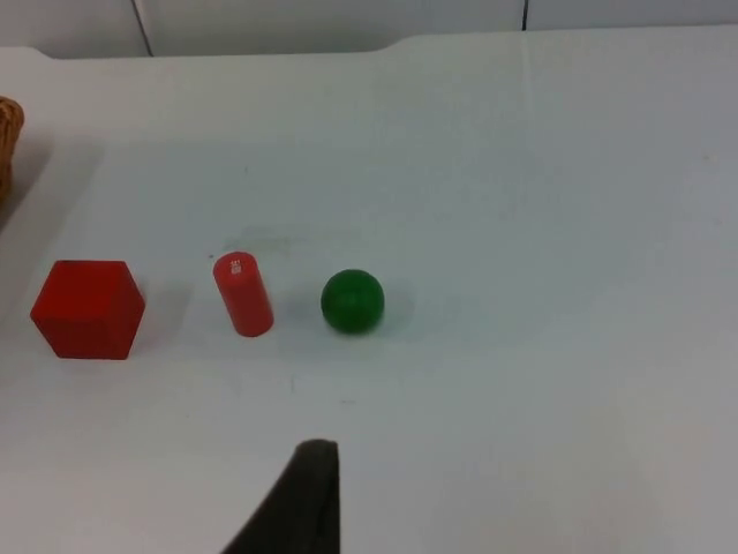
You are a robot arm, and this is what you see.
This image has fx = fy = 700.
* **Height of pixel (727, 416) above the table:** 0 mm
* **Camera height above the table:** 385 mm
